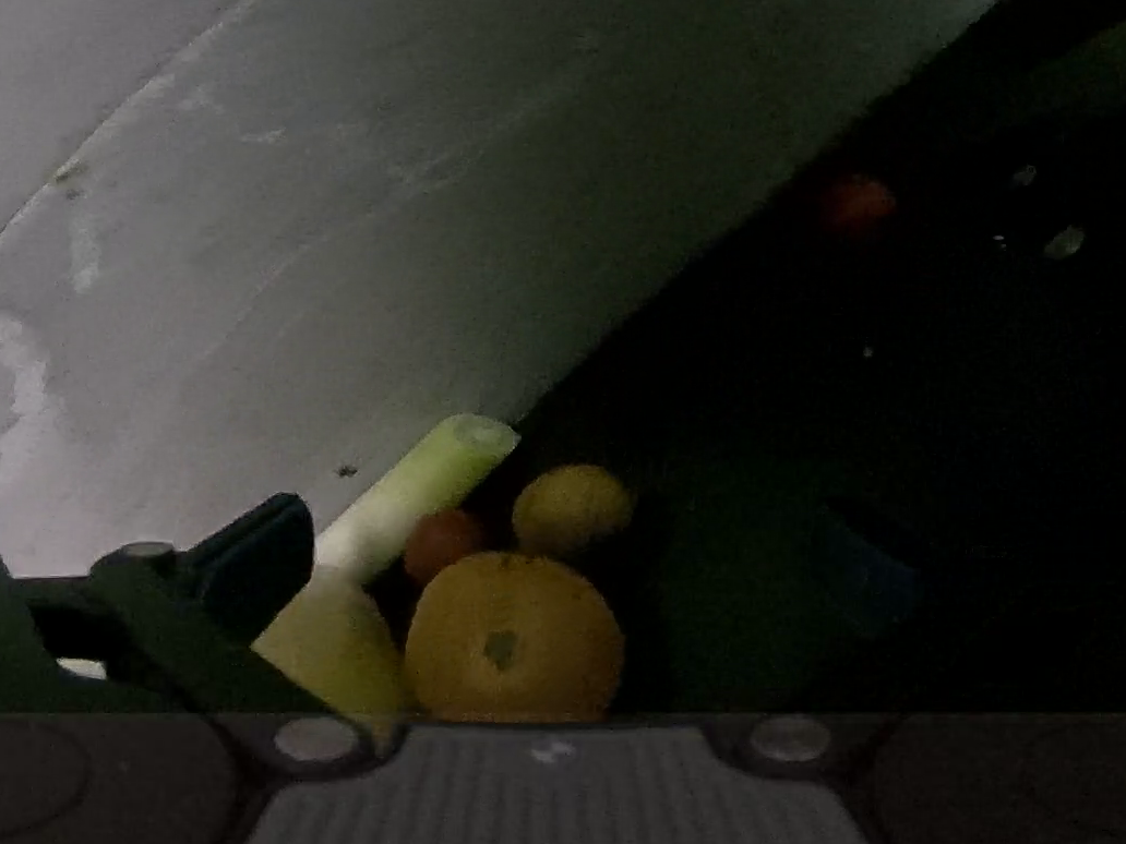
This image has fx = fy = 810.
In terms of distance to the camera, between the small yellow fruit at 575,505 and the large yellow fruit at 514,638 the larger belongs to the small yellow fruit.
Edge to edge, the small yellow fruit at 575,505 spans 2.0 cm.
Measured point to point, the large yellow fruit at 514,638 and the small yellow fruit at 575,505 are 3.9 cm apart.
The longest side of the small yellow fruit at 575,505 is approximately 2.8 cm.
